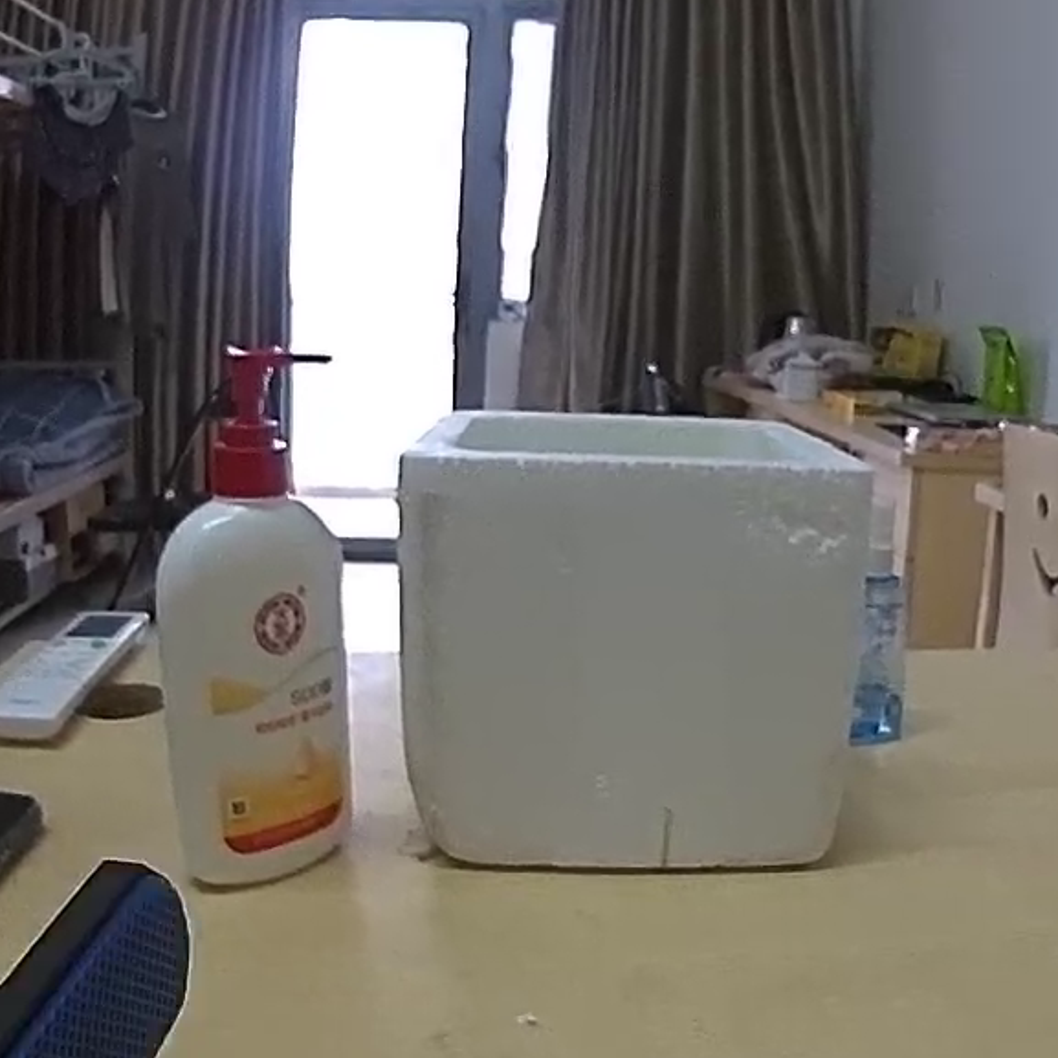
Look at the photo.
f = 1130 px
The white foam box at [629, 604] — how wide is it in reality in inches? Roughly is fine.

7 inches

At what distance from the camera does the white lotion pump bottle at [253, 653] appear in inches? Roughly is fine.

15 inches

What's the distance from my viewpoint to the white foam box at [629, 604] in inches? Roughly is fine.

16 inches

